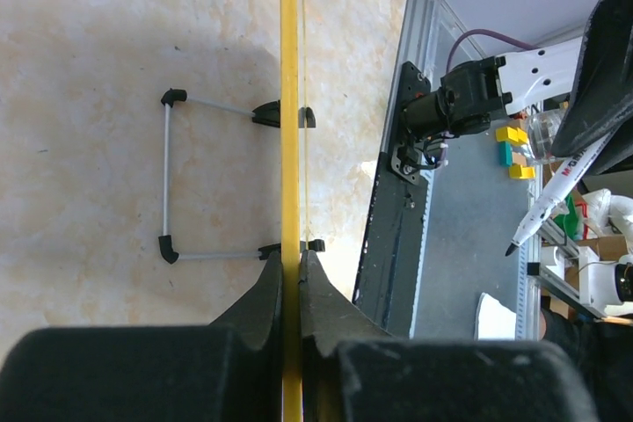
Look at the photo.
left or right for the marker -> right
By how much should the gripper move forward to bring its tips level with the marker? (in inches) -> 2.0
